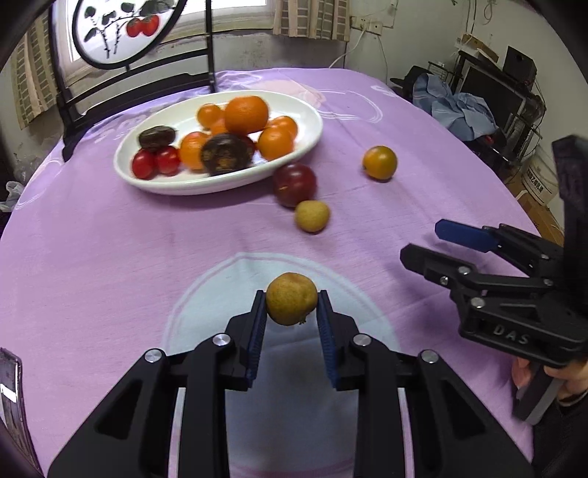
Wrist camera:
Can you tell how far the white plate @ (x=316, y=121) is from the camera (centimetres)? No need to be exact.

Roughly 24 centimetres.

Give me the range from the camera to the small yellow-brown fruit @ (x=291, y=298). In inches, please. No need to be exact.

Estimated at 4 inches.

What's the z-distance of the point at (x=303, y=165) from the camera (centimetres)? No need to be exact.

Its depth is about 18 centimetres.

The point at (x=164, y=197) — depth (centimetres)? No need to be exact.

I'd estimate 20 centimetres.

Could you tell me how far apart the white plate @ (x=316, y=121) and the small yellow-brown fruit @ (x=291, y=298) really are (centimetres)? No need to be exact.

The distance is about 22 centimetres.

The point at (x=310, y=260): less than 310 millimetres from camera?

Yes

